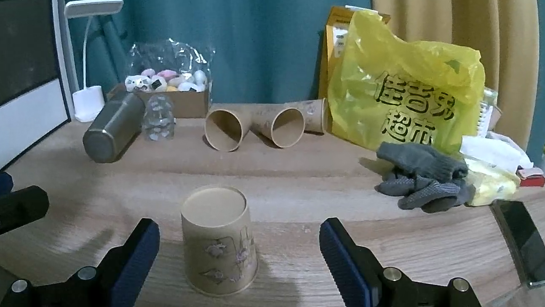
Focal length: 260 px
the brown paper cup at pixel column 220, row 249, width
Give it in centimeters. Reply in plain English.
The width of the brown paper cup at pixel column 220, row 249 is 5.5 cm.
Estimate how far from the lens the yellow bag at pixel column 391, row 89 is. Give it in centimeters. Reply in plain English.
The yellow bag at pixel column 391, row 89 is at a depth of 40.4 cm.
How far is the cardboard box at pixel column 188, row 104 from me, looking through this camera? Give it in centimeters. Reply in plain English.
Relative to the camera, the cardboard box at pixel column 188, row 104 sits at a depth of 57.0 cm.
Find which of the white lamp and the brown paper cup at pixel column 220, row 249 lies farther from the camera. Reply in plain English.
Comparing how far the white lamp and the brown paper cup at pixel column 220, row 249 are from the camera, the farther is the white lamp.
